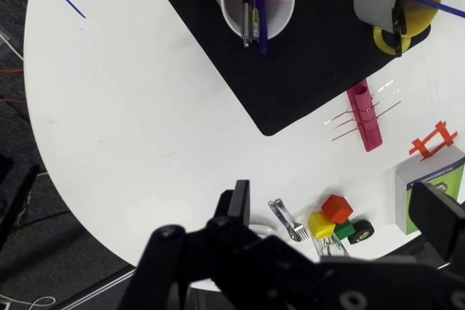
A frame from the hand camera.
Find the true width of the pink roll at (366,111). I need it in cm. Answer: About 4.1 centimeters.
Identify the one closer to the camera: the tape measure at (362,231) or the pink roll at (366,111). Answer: The pink roll.
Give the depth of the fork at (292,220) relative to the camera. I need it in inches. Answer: About 30.3 inches.
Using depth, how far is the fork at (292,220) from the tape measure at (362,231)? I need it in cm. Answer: About 22.7 centimeters.
